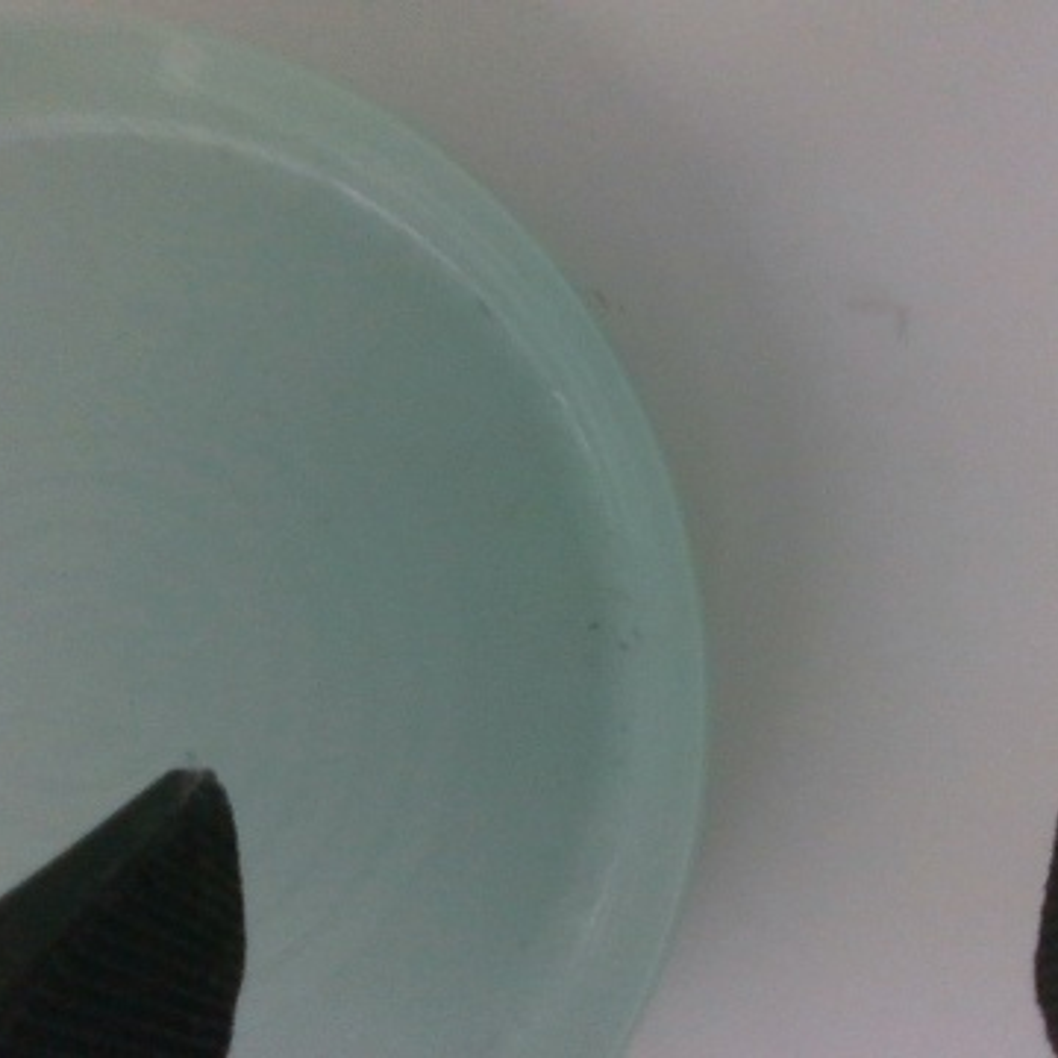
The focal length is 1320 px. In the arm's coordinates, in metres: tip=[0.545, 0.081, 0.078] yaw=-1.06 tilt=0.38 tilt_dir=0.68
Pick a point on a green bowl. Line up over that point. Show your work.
Green bowl: at (142, 465)
Going straight down, the gripper lands at: (639, 764)
Error right in the image ≈ -0.076 m
Error up in the image ≈ 0.045 m
Image right, in the arm's axes = (cos(yaw), sin(yaw)) = (cos(-1.06), sin(-1.06)) = (0.489, -0.872)
Image up, in the arm's axes = (-sin(yaw), cos(yaw)) = (0.872, 0.489)
Move = error right × image right + error up × image up = -0.076 × (0.489, -0.872) + 0.045 × (0.872, 0.489) = (0.002, 0.088) m
New position = tip + move = (0.545, 0.081) + (0.002, 0.088) = (0.547, 0.169) m
Distance to move = √(0.002² + 0.088²) = 0.088 m
Lined up already (within 0.02 m)? 0.088 ≥ 0.02, so no
